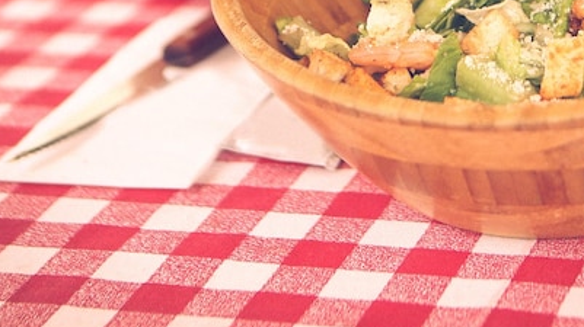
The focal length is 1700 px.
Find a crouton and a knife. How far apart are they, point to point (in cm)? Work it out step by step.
Crouton: at (564, 67), depth ≈ 59.2 cm
Knife: at (137, 82), depth ≈ 71.8 cm
Difference across the image ≈ 16.6 cm
Depth difference = 71.8 - 59.2 = 12.6 cm
Total distance = √(difference across the image² + depth difference²) = √(16.6² + 12.6²) = 20.8 cm
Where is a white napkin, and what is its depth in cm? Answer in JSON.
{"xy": [165, 124], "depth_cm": 69.6}
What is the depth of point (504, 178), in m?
0.568
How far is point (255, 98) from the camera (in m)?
0.710
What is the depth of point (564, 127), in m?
0.542
